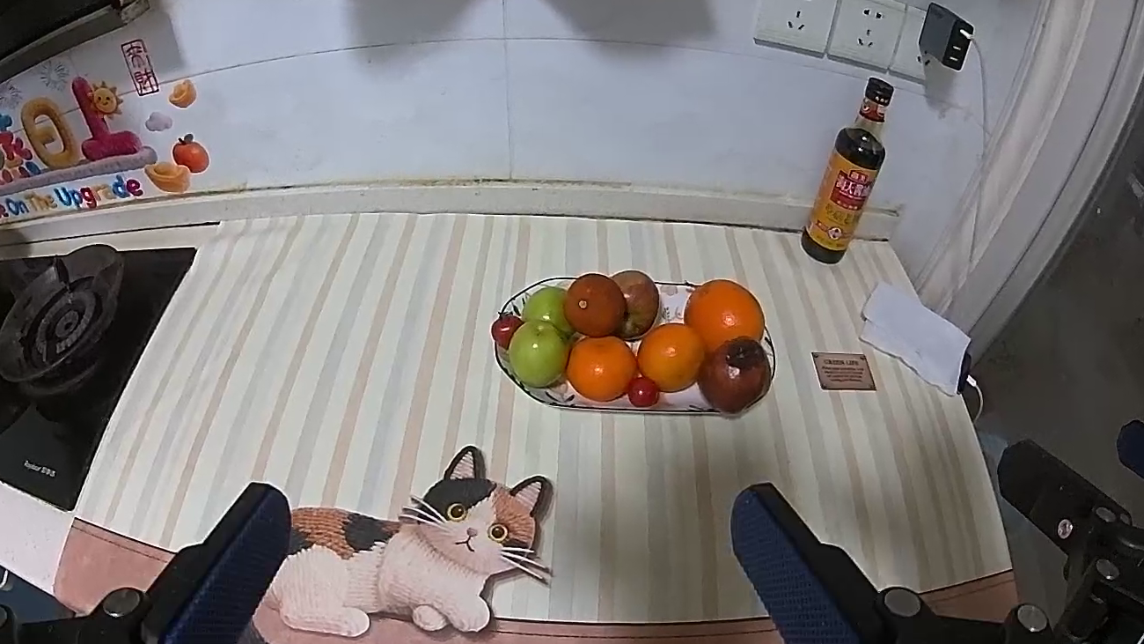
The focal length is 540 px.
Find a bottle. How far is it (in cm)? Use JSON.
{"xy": [858, 153], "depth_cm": 49.4}
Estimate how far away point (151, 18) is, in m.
0.466
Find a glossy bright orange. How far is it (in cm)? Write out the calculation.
Position in the image: (672, 348)
Edge pixels: (651, 379), (694, 330)
Size in the image = √((694 − 651)² + (379 − 330)²) = 65 px
Real size ≈ 5.8 cm
Depth = focal length × real size ÷ size in the image = 540 × 5.8 ÷ 65 = 48.2 cm
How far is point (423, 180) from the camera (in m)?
0.662
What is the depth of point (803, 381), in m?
0.503
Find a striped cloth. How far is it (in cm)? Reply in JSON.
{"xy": [320, 356], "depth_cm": 54.3}
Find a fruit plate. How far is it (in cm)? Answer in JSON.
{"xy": [687, 400], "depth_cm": 47.8}
